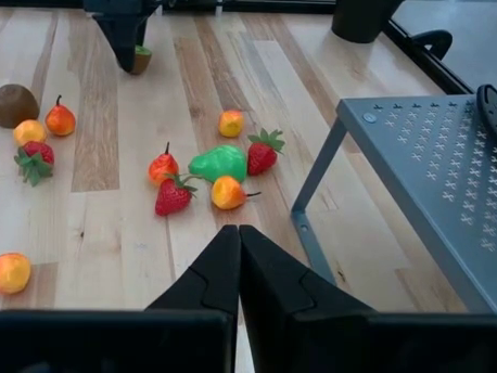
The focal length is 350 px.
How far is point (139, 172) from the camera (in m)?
0.37
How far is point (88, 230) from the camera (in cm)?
31.6
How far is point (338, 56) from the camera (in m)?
0.58
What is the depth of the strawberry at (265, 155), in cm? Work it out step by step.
True size ≈ 4.1 cm
Opposite edges: (265, 131), (265, 169)
Apparent size = 169 - 131 = 38 px
Distance = focal length × true size / apparent size = 350 × 4.1 / 38 = 37.8 cm
